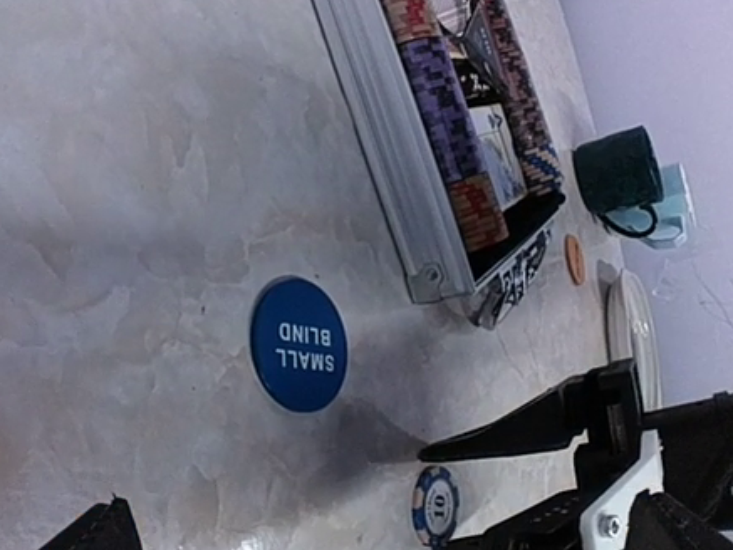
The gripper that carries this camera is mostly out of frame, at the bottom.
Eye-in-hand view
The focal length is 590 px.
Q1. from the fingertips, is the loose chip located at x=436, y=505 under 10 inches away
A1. yep

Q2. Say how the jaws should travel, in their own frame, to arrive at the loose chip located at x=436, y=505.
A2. 1.2 inches right, 5.6 inches down, 4.8 inches forward

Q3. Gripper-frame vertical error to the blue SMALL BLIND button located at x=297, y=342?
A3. 1.4 inches down

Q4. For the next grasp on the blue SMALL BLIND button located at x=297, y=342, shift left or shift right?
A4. left

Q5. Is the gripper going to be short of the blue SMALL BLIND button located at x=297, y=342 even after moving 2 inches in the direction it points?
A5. yep

